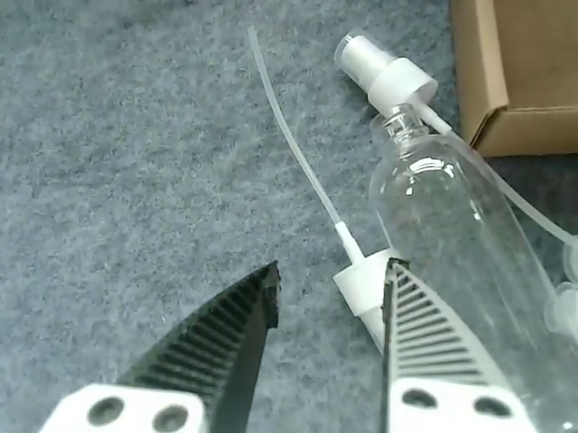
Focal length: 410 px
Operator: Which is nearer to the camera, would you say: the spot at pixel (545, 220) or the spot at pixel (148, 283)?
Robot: the spot at pixel (545, 220)
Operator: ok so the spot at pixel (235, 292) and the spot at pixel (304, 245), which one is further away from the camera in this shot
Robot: The spot at pixel (304, 245) is more distant.
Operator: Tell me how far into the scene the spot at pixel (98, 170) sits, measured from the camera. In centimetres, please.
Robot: Roughly 20.0 centimetres.
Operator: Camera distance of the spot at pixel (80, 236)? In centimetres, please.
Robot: That's 19.4 centimetres.
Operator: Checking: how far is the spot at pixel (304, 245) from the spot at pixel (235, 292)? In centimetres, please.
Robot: 6.0 centimetres or so.
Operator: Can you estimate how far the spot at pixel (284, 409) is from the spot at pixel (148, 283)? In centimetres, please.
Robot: 7.9 centimetres
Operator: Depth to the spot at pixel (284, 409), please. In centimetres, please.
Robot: That's 15.8 centimetres.
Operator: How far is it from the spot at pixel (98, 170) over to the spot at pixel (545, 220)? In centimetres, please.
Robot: It's about 19.6 centimetres.
